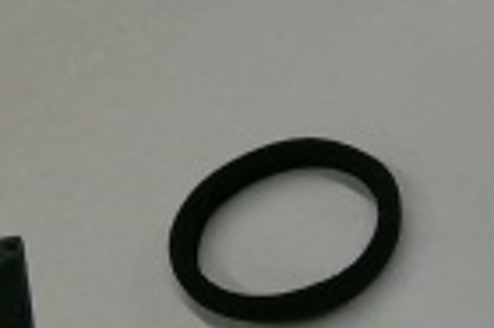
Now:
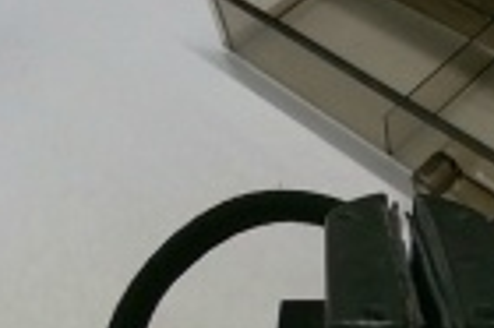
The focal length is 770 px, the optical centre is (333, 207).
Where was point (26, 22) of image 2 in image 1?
out of view
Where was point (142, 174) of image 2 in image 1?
out of view
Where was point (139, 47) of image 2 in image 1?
out of view
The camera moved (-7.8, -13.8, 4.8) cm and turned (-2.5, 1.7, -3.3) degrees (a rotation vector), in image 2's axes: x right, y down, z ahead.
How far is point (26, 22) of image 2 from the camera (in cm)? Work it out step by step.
In image 1: out of view, so can't triangulate
Depth ≈ 29.7 cm
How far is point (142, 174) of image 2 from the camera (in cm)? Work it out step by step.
In image 1: out of view, so can't triangulate
Depth ≈ 24.4 cm
